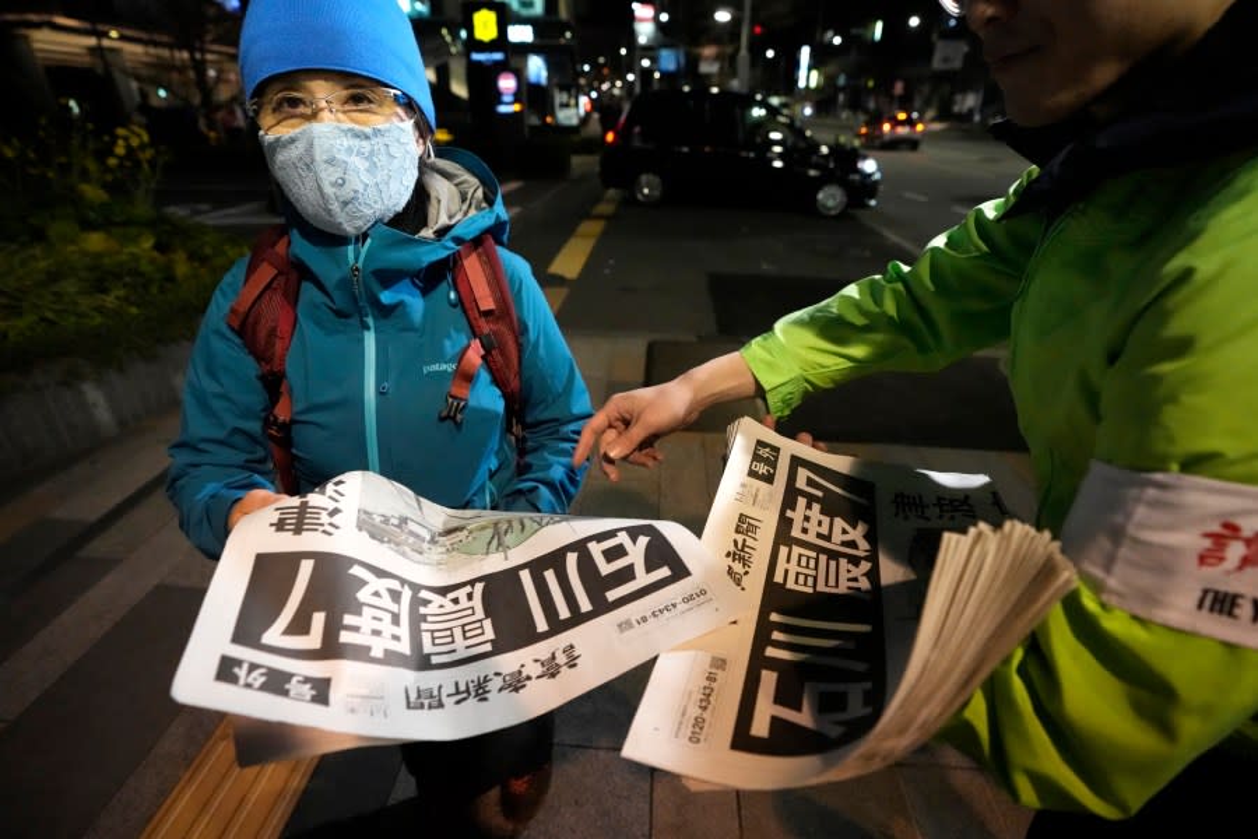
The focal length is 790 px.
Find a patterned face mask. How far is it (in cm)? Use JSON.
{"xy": [345, 172], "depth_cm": 74.3}
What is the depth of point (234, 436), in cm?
74.8
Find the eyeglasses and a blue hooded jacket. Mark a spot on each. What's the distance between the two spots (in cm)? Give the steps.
Eyeglasses: pixel (336, 104), depth: about 75.8 cm
Blue hooded jacket: pixel (380, 375), depth: about 75.2 cm
Gap across the image: about 26.4 cm
Depth gap = 75.8 - 75.2 = 0.6 cm
Total distance = sqrt(gap across the image^2 + depth gap^2) = sqrt(26.4^2 + 0.6^2) = 26.4 cm
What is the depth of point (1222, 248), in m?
0.375
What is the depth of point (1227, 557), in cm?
36.1
